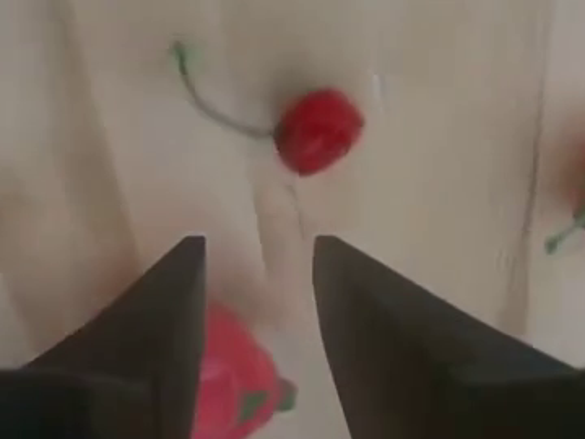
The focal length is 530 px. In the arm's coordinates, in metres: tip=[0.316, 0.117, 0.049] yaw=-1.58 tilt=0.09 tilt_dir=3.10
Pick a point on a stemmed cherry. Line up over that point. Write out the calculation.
Stemmed cherry: pixel (319, 130)
Where the gripper would land: (252, 137)
Offset right in the image: about 0.018 m
Offset up in the image: about 0.009 m
Image right, in the arm's axes = (cos(yaw), sin(yaw)) = (cos(-1.58), sin(-1.58)) = (-0.009, -1.000)
Image up, in the arm's axes = (-sin(yaw), cos(yaw)) = (1.000, -0.009)
Move = offset right * image right + offset up * image up = 0.018 * (-0.009, -1.000) + 0.009 * (1.000, -0.009) = (0.009, -0.018) m
New position = tip + move = (0.316, 0.117) + (0.009, -0.018) = (0.325, 0.099) m
Length of the move = sqrt(0.009^2 + (-0.018)^2) = 0.02012 m
Lined up already (within 0.02 m)? 0.02012 >= 0.02, so no
